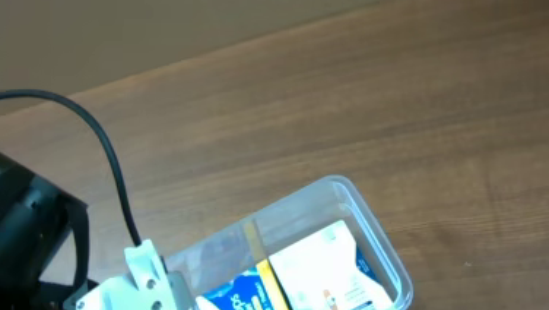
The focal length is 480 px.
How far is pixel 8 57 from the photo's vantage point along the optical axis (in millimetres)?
739

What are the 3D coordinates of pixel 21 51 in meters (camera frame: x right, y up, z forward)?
(-0.388, 0.158, 0.732)

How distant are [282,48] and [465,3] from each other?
9.86 inches

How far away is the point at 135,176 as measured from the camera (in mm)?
636

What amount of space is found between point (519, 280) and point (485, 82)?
0.763 ft

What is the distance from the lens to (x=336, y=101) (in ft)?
1.95

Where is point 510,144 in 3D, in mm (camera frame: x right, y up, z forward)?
(243, 11, 482)

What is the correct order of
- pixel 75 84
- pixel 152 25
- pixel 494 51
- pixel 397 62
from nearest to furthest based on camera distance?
pixel 494 51
pixel 397 62
pixel 152 25
pixel 75 84

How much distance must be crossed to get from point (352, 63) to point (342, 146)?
133 mm

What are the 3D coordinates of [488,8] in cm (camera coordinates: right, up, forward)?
(27.1, 18.6, 59.7)

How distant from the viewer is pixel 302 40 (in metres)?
0.68

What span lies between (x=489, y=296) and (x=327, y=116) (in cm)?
27.6

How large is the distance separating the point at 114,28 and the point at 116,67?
7.6cm

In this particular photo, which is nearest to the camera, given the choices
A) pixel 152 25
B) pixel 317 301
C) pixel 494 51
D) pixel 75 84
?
pixel 317 301

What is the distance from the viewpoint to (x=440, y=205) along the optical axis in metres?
0.47

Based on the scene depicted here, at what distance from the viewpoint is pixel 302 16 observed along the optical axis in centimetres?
69.2

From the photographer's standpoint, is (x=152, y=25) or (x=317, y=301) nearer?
(x=317, y=301)

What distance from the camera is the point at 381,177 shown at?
0.51 m

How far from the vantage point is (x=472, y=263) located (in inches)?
16.79

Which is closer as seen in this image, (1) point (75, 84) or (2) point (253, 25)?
(2) point (253, 25)

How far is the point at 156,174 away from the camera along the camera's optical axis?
2.049 feet

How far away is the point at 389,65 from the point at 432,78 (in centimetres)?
6.1
